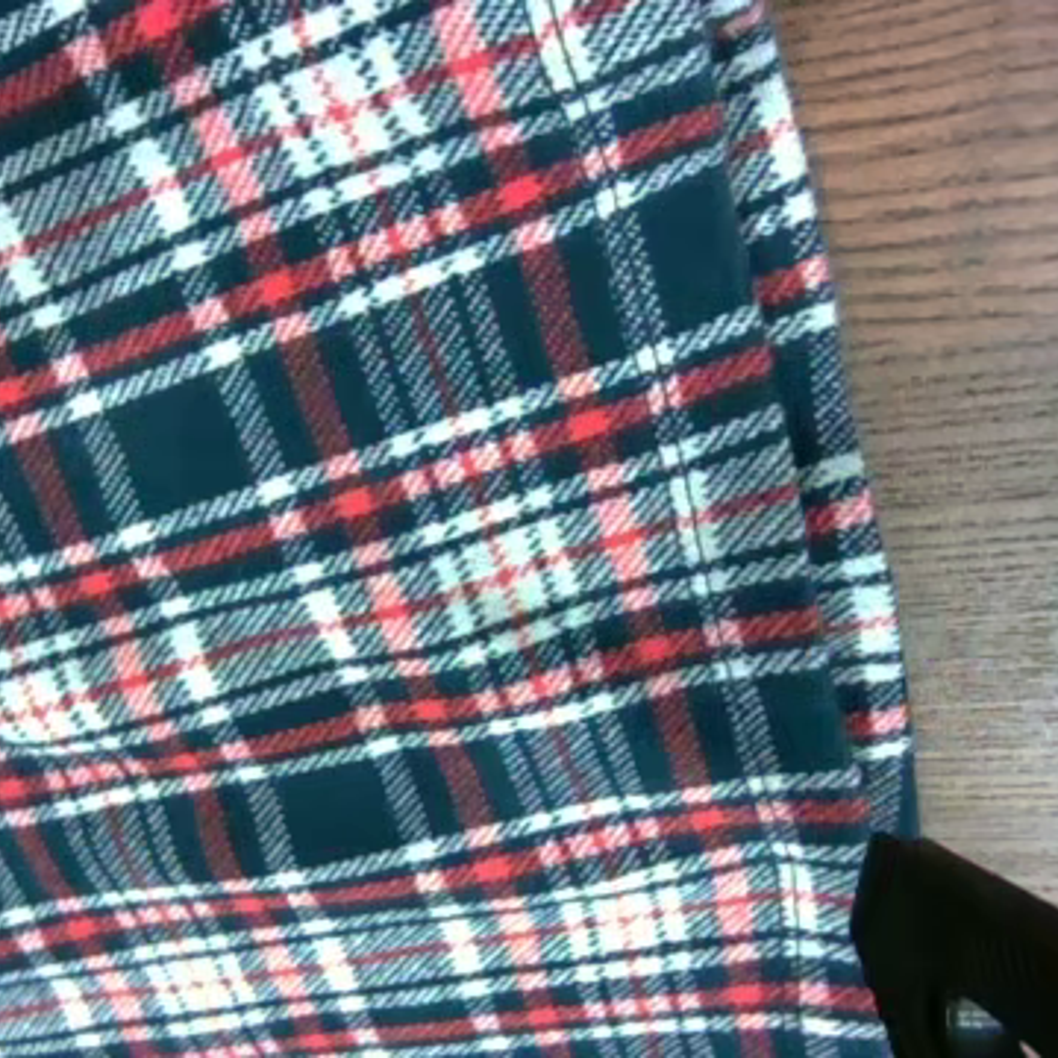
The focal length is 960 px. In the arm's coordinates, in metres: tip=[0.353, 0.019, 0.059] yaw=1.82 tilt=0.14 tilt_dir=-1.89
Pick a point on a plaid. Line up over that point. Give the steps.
Plaid: at (177, 474)
Going straight down, the gripper lands at: (468, 599)
Offset right in the image ~ -0.049 m
Offset up in the image ~ 0.020 m
Image right, in the arm's axes = (cos(yaw), sin(yaw)) = (cos(1.82), sin(1.82)) = (-0.247, 0.969)
Image up, in the arm's axes = (-sin(yaw), cos(yaw)) = (-0.969, -0.247)
Move = offset right * image right + offset up * image up = -0.049 * (-0.247, 0.969) + 0.020 * (-0.969, -0.247) = (-0.007, -0.052) m
New position = tip + move = (0.353, 0.019) + (-0.007, -0.052) = (0.346, -0.033) m
Length of the move = sqrt((-0.007)**2 + (-0.052)**2) = 0.052 m
Lined up before the move (within 0.02 m)? 0.052 >= 0.02, so no
